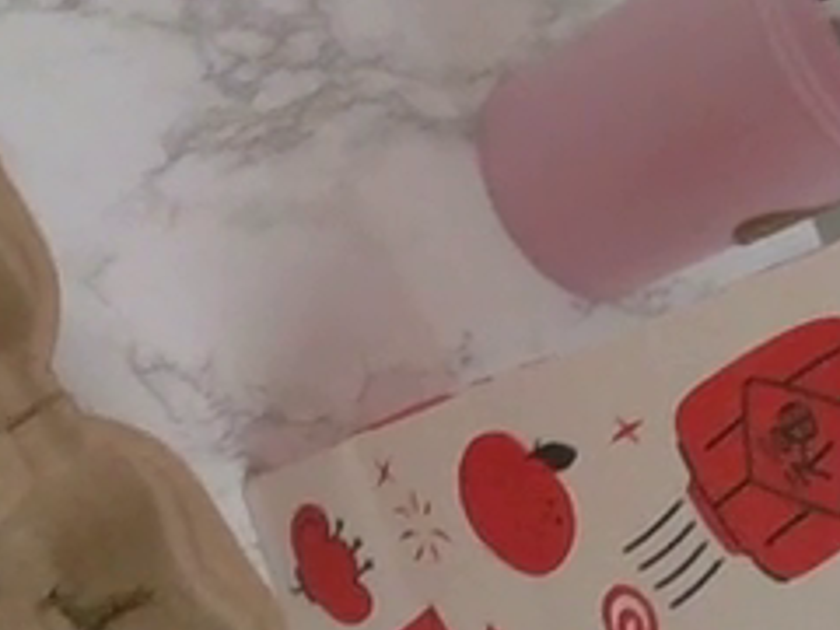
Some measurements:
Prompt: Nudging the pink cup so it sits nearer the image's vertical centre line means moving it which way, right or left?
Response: left

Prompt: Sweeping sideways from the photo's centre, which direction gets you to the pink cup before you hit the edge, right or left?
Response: right

